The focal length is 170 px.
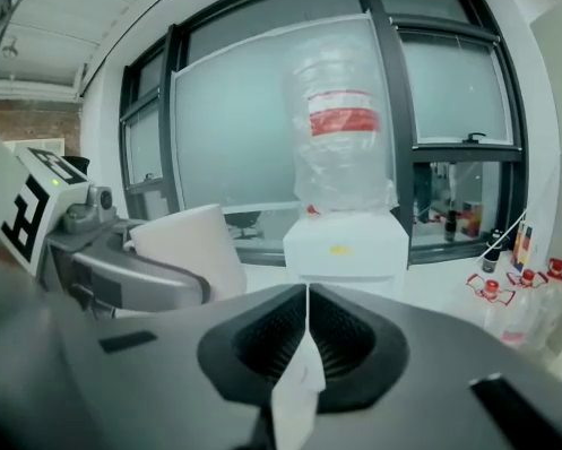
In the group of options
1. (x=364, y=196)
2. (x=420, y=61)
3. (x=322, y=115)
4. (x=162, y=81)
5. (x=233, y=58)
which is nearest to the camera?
(x=322, y=115)

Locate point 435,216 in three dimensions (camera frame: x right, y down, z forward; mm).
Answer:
(966, -23, 824)

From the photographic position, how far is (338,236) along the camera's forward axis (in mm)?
355

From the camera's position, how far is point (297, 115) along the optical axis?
0.36 m

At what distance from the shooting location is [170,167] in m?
1.25

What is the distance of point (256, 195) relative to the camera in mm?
1119

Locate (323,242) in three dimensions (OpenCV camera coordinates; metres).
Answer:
(0.094, 0.040, 0.371)

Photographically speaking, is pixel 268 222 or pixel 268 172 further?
pixel 268 222

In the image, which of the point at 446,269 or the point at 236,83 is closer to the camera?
the point at 446,269

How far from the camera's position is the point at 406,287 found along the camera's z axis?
0.70 metres

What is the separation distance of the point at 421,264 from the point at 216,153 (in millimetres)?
1509

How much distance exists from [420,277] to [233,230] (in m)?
1.29

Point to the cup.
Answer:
(190, 248)

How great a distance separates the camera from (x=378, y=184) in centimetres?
36.4

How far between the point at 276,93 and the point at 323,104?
77.3 centimetres

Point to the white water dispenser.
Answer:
(345,245)

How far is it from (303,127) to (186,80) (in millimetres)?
1412

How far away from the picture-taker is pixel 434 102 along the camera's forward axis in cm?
55.4

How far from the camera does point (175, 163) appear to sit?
1.26 metres
